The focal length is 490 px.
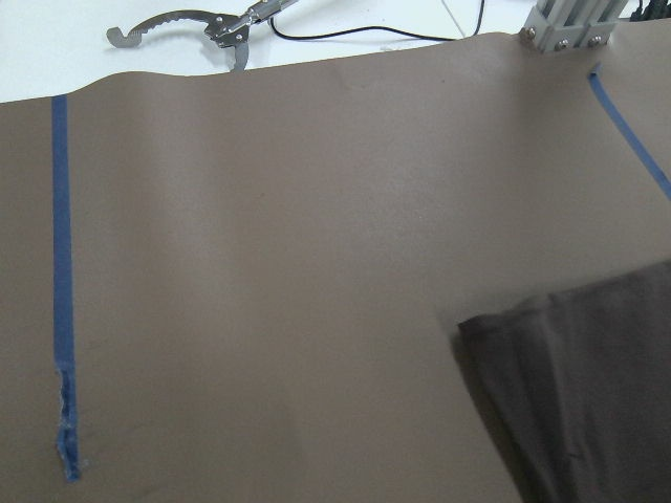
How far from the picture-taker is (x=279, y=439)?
0.796ft

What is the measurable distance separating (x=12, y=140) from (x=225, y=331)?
0.200 metres

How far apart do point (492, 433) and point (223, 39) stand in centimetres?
45.6

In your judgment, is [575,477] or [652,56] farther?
[652,56]

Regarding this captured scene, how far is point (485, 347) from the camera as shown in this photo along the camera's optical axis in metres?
0.273

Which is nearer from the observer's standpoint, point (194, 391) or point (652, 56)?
point (194, 391)

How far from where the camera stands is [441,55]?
394mm

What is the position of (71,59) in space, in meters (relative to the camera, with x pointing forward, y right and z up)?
(0.509, -0.277, 0.205)

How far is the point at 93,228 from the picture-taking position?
293mm

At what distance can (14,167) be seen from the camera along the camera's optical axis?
31.0cm

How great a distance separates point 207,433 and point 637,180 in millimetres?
327

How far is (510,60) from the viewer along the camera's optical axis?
0.397 m

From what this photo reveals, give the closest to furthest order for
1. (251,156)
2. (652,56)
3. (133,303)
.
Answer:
(133,303) < (251,156) < (652,56)

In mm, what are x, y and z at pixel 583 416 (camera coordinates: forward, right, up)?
(258, 131, -86)

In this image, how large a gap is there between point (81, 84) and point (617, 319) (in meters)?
0.516

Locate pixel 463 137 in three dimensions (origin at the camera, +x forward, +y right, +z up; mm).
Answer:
(351, 92, 84)

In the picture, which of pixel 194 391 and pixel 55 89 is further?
pixel 55 89

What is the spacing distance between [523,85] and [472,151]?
0.287 ft

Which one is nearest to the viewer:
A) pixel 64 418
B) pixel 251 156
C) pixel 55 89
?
pixel 64 418

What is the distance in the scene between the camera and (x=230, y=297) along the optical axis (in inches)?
10.94

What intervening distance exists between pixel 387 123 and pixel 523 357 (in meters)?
0.186

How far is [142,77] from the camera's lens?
0.355 meters

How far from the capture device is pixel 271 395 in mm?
253
